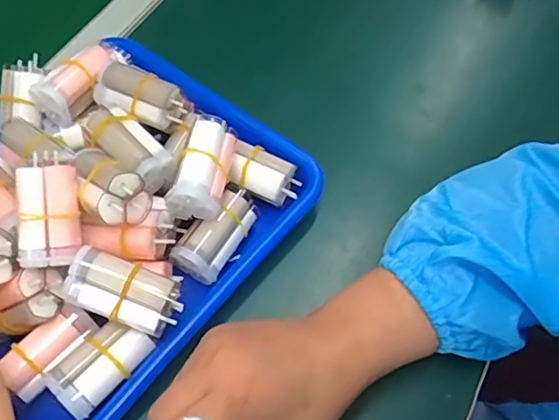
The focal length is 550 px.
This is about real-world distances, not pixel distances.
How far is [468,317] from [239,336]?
0.14 m

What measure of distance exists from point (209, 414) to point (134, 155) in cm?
17.4

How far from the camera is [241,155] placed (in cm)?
40.9

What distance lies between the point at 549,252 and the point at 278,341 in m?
0.18

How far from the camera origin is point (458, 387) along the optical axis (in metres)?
0.36

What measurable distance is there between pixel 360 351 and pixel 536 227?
5.49 inches

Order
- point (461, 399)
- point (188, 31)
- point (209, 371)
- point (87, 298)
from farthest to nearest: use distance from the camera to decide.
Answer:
point (188, 31), point (461, 399), point (87, 298), point (209, 371)

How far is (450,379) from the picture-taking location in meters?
0.37

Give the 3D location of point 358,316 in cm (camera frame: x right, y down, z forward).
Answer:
(4.8, 6.5, 33.9)

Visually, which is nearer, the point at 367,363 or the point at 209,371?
the point at 209,371

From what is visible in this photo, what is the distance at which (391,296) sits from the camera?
1.118ft

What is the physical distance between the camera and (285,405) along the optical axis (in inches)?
11.45

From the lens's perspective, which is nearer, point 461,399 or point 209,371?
point 209,371

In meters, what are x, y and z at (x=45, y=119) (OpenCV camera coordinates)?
(-0.181, -0.070, 0.416)

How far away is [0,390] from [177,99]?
0.740 ft

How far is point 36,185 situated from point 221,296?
13.7cm

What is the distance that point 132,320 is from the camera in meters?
0.33

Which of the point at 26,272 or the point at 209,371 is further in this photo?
the point at 26,272

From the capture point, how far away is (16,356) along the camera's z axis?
1.099 ft

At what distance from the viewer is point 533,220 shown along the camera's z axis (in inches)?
14.03

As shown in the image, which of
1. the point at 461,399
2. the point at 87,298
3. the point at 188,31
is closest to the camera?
the point at 87,298

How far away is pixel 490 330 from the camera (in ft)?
1.09

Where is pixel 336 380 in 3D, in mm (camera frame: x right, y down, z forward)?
(32, 96, 314)
